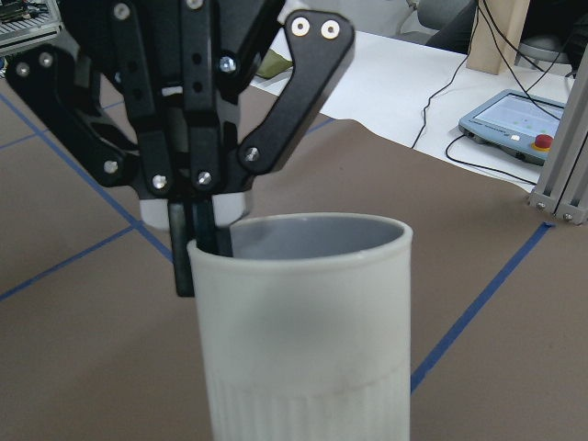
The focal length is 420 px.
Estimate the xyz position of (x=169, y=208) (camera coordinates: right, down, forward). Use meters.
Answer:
(-0.052, -0.005, 0.177)

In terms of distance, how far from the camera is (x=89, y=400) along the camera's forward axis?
1.279ft

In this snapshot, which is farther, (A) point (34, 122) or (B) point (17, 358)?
(A) point (34, 122)

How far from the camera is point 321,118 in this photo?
78.5 centimetres

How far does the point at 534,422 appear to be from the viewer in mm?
347

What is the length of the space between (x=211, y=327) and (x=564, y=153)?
0.484 metres

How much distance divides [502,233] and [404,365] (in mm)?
402

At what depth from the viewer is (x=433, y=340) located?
1.356ft

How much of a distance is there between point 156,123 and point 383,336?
122 mm

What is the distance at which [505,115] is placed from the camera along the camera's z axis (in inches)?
35.20

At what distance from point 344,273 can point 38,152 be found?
2.582 feet

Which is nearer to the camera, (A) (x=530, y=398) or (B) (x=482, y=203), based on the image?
(A) (x=530, y=398)

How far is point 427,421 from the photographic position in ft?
1.162

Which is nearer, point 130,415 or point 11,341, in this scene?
point 130,415

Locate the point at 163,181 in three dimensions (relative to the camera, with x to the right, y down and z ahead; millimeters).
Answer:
(-54, -15, 175)

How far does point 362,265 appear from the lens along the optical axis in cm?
15.1

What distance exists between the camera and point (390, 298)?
6.36 inches
